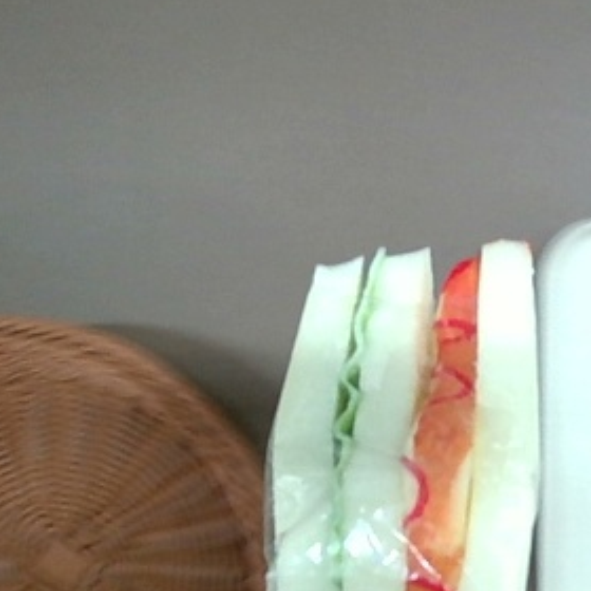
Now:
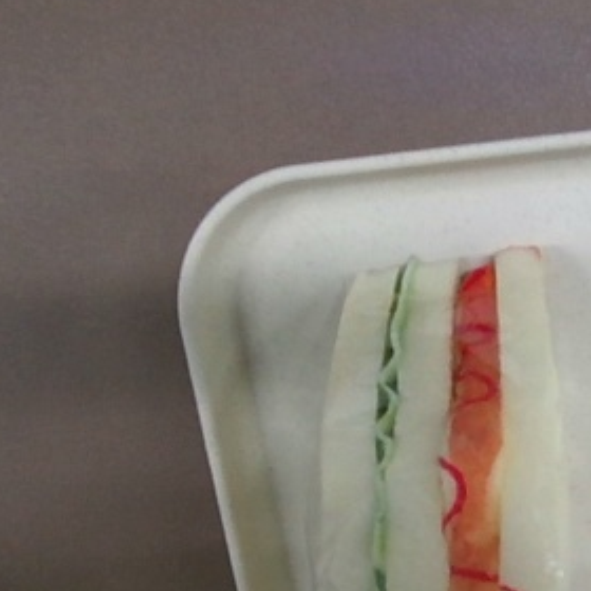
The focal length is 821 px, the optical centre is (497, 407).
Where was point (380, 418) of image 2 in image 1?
moved
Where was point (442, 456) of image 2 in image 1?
moved
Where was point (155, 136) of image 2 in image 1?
[530, 197]
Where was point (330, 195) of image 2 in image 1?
out of view
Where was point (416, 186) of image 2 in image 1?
out of view
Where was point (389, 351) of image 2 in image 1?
moved
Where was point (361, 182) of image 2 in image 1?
out of view
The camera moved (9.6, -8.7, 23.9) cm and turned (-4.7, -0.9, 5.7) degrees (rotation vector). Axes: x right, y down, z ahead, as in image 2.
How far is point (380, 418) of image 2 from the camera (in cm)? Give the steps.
Match in image 1: it moved, so can't triangulate
Estimated depth ≈ 15.8 cm
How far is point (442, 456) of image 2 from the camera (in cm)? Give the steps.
Match in image 1: it moved, so can't triangulate
Estimated depth ≈ 15.4 cm
